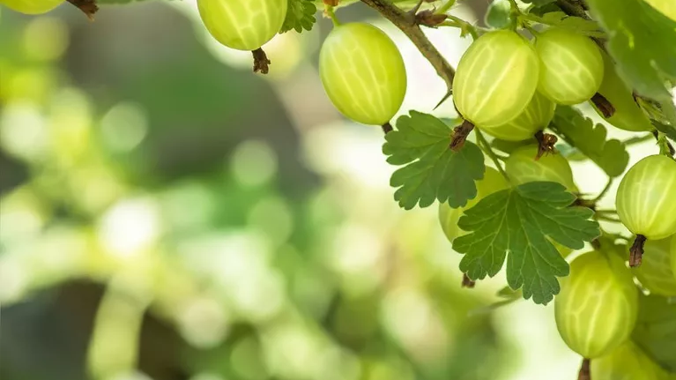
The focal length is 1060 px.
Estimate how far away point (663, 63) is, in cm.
17.1
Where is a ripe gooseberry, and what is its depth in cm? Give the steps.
Location: (596, 303)
Endpoints: (587, 357), (605, 249)
Span in pixels = √((605 − 587)² + (357 − 249)²) = 109 px
True span ≈ 2.1 cm
Depth = focal length × true span / span in pixels = 1060 × 2.1 / 109 = 20.4 cm
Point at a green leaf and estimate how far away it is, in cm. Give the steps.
Location: (523, 236)
Endpoints: (453, 249), (592, 220)
Span in pixels = √((592 − 453)² + (249 − 220)²) = 142 px
True span ≈ 2.8 cm
Depth = focal length × true span / span in pixels = 1060 × 2.8 / 142 = 20.9 cm
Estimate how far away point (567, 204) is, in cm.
20.3
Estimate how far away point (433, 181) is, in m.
0.207
